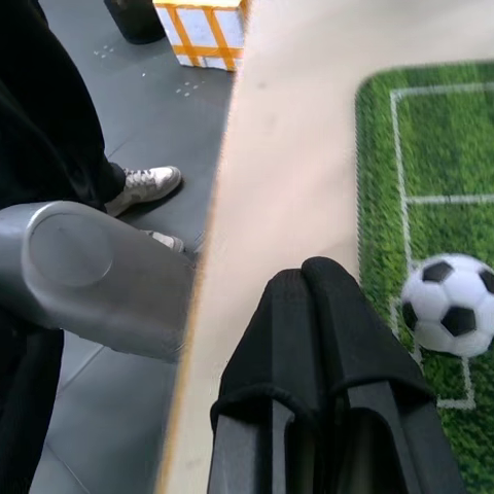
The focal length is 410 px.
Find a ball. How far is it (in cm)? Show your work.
Location: (454, 298)
Endpoints: (455, 254), (455, 355)
Size in pixels = 355 - 254 = 101 px
Physical size: about 2.3 cm
Depth = focal length * physical size / size in pixels = 410 * 2.3 / 101 = 9.3 cm
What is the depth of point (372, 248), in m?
0.117
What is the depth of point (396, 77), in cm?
14.9
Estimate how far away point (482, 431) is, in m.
0.090
